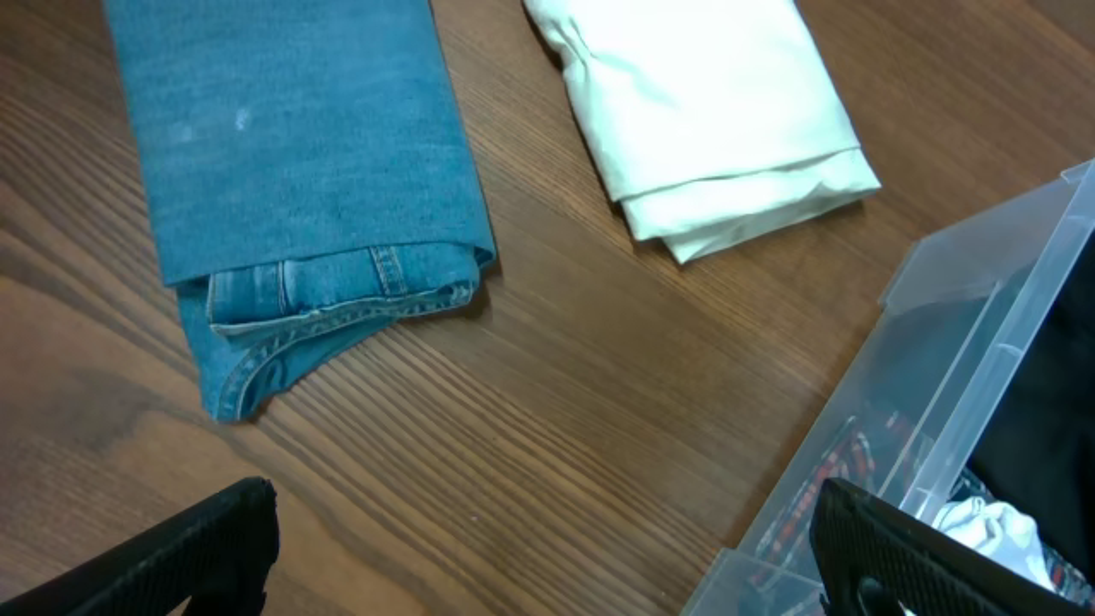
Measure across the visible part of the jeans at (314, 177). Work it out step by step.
Actual size ≈ 17.3 cm
Edges: (151, 215), (466, 143)
Apparent size = √((466 - 151)² + (215 - 143)²) = 323 px
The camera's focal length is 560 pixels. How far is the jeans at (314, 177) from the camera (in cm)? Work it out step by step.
Depth = focal length × actual size / apparent size = 560 × 17.3 / 323 = 30.0 cm
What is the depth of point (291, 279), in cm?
28.6
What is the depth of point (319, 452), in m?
0.324
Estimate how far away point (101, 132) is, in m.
0.326
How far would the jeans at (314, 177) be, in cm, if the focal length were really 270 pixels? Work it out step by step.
Depth = focal length × actual size / apparent size = 270 × 17.3 / 323 = 14.5 cm
